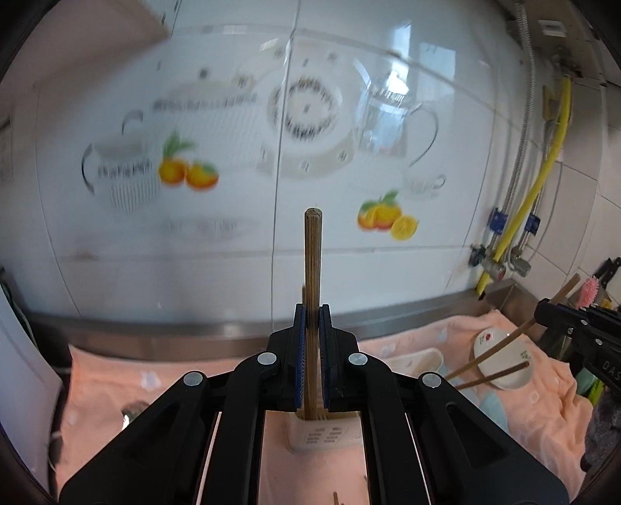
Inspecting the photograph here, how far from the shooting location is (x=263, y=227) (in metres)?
0.257

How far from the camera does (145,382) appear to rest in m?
0.270

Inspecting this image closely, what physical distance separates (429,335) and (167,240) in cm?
46.7

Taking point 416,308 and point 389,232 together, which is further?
point 416,308

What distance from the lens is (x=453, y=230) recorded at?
0.342m

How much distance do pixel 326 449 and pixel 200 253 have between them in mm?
306

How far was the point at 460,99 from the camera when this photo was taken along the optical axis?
0.233 metres

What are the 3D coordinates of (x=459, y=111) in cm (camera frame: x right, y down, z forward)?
(20.1, -19.2, 24.2)

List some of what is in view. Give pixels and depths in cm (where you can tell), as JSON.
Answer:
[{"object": "chopstick", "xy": [312, 310], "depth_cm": 11.1}, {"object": "white basket", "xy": [323, 434], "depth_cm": 20.5}, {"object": "pink towel", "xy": [117, 383]}]

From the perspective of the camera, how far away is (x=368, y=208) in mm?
281

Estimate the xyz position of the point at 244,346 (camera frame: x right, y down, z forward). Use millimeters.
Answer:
(-95, 132, 304)

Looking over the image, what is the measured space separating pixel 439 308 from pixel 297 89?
16.38 inches

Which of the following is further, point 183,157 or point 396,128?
point 396,128

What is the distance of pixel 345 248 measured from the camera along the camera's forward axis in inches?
11.83

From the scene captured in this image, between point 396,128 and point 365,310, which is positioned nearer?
point 396,128

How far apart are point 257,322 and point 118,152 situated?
27.8 centimetres

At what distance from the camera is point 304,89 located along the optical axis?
195 mm

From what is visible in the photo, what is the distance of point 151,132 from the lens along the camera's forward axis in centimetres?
17.3
